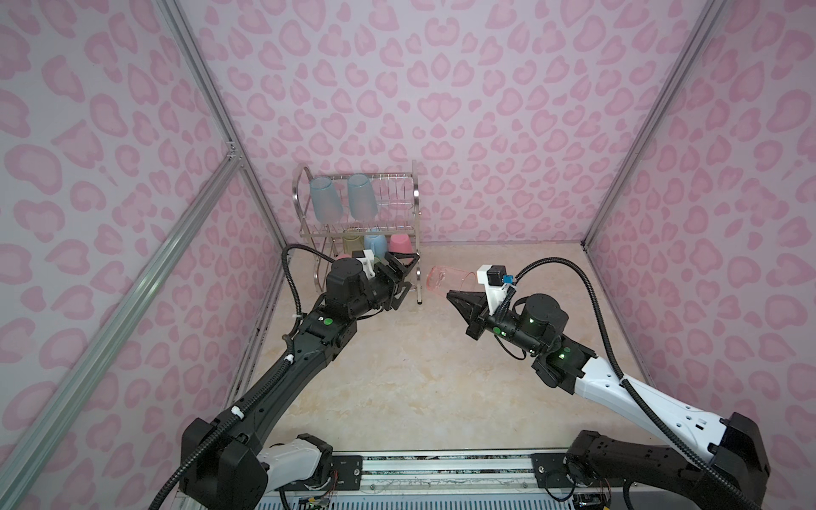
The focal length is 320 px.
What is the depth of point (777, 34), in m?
0.608
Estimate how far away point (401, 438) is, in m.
0.803
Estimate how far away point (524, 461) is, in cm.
77.2
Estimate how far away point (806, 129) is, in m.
0.573
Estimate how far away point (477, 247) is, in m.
1.229
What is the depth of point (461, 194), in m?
1.103
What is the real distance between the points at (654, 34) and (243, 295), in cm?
131.7
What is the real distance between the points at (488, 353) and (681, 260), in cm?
56.7
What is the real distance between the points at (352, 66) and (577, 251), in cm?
98.3
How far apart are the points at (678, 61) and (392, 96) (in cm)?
72.1
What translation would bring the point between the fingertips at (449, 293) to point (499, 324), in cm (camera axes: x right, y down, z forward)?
8.8, 5.2, -7.4
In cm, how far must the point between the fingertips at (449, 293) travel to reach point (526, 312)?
18.3
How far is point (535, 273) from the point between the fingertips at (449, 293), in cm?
18.5
